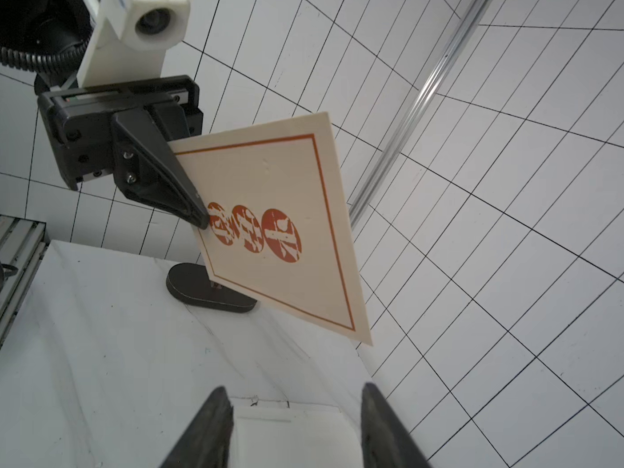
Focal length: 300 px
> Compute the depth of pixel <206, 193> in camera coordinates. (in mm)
~184 mm.
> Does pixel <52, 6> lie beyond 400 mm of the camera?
No.
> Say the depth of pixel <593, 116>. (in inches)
~22 in.
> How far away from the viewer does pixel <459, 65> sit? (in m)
~0.79 m.
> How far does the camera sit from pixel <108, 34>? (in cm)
~15 cm.
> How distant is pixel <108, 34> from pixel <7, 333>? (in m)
~0.47 m.
